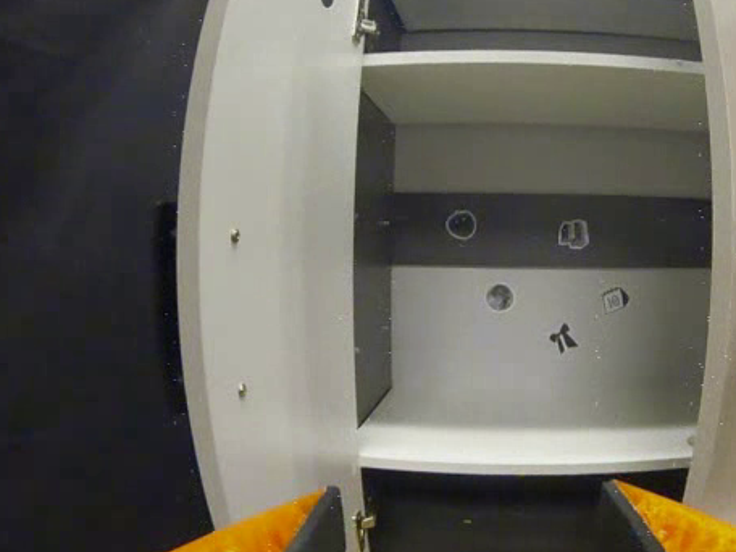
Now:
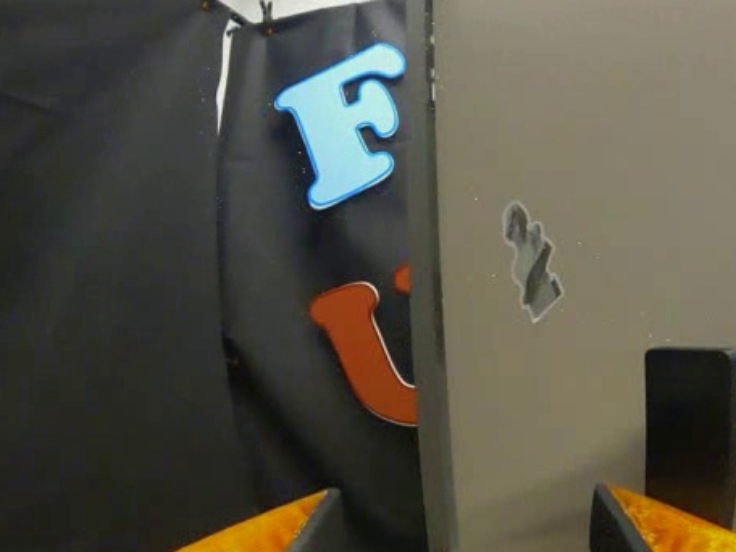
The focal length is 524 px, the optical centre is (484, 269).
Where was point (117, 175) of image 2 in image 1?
[118, 110]
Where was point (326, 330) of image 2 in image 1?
hidden
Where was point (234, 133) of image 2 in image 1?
hidden
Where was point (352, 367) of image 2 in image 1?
hidden
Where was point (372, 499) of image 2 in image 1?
hidden
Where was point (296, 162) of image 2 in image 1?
hidden
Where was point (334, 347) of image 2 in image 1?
hidden
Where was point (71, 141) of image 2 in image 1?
[82, 83]
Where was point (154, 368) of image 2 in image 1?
[138, 270]
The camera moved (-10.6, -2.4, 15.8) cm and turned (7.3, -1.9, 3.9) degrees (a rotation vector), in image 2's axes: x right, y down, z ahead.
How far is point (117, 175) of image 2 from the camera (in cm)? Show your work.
In image 1: (118, 110)
Lens distortion: too large to triangulate
Depth ≈ 63.4 cm
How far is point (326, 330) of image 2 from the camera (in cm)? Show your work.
In image 1: hidden, so can't triangulate
Depth ≈ 92.6 cm
